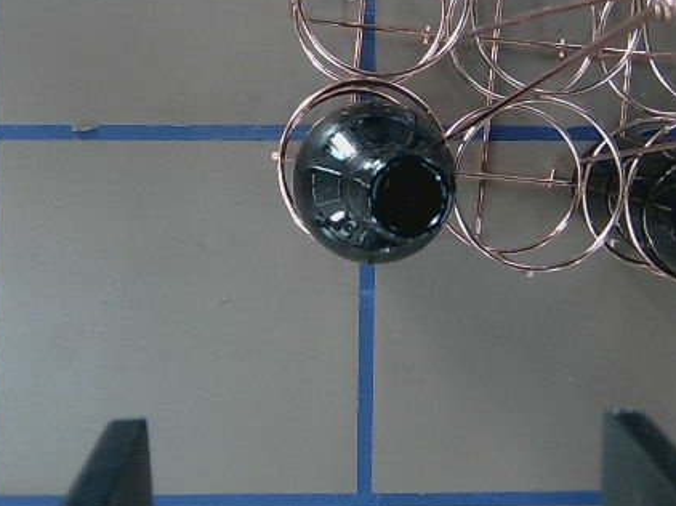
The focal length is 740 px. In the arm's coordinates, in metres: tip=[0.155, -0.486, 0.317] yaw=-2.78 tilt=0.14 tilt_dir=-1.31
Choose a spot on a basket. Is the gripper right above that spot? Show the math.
Basket: at (551, 95)
Spot straight below the gripper: (330, 268)
Offset right in the image ≈ 0.137 m
Offset up in the image ≈ 0.107 m
Image right, in the arm's axes = (cos(yaw), sin(yaw)) = (cos(-2.78), sin(-2.78)) = (-0.935, -0.354)
Image up, in the arm's axes = (-sin(yaw), cos(yaw)) = (0.354, -0.935)
Move = offset right × image right + offset up × image up = 0.137 × (-0.935, -0.354) + 0.107 × (0.354, -0.935) = (-0.090, -0.149) m
Goal = tip + move = (0.155, -0.486) + (-0.090, -0.149) = (0.065, -0.635) m
Distance to move = √((-0.090)² + (-0.149)²) = 0.174 m
Lined up (within 0.02 m)? 0.174 ≥ 0.02, so no
